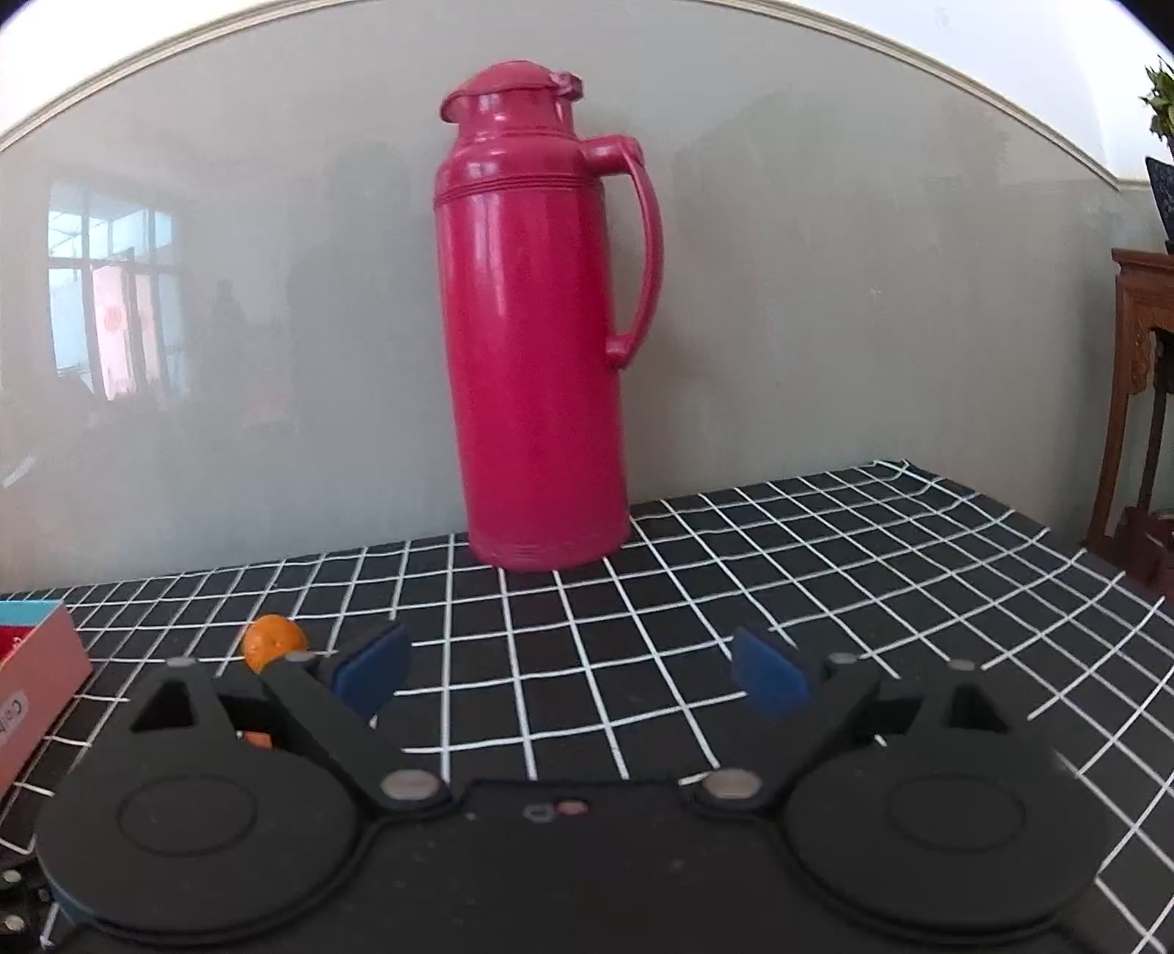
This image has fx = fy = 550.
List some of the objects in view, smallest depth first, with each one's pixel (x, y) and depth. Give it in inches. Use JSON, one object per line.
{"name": "orange fruit", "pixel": [268, 638], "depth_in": 10.4}
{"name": "red thermos flask", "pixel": [536, 354], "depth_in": 14.0}

